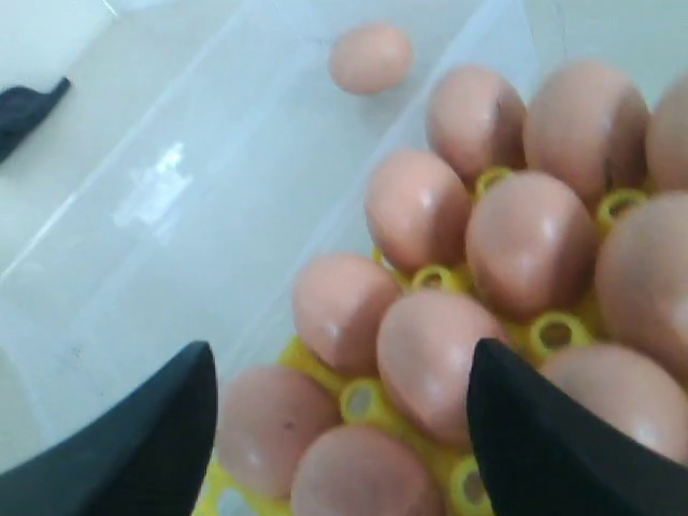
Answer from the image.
What move in the plane normal to the approach direction makes the tool tip face the brown egg seen at x=275, y=409 head-on? Roughly is fine.
Answer: 2 cm to the left, 4 cm down
